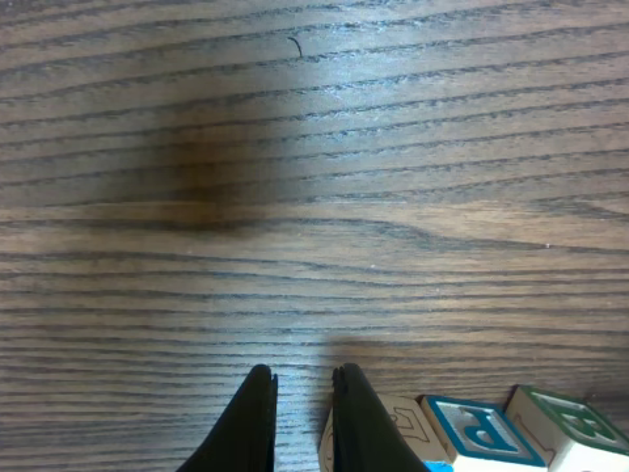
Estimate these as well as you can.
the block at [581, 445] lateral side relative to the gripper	right
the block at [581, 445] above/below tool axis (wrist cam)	down 1.5 inches
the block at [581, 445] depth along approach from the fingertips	0.6 inches
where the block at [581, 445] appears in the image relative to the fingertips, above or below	below
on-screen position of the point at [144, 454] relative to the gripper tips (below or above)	below
